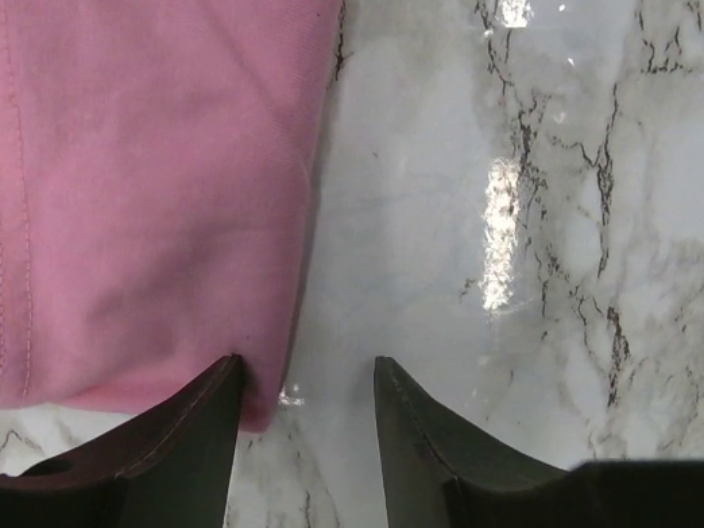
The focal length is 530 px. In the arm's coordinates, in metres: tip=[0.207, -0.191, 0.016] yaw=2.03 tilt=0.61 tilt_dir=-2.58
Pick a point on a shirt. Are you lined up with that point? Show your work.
Shirt: at (111, 175)
Spot straight below the gripper: (309, 362)
Offset right in the image ≈ -0.041 m
Offset up in the image ≈ 0.054 m
Image right, in the arm's axes = (cos(yaw), sin(yaw)) = (cos(2.03), sin(2.03)) = (-0.443, 0.896)
Image up, in the arm's axes = (-sin(yaw), cos(yaw)) = (-0.896, -0.443)
Move = offset right * image right + offset up * image up = -0.041 * (-0.443, 0.896) + 0.054 * (-0.896, -0.443) = (-0.030, -0.061) m
New position = tip + move = (0.207, -0.191) + (-0.030, -0.061) = (0.177, -0.252) m
Length of the move = sqrt((-0.030)^2 + (-0.061)^2) = 0.068 m
Lined up (within 0.02 m)? 0.068 >= 0.02, so no
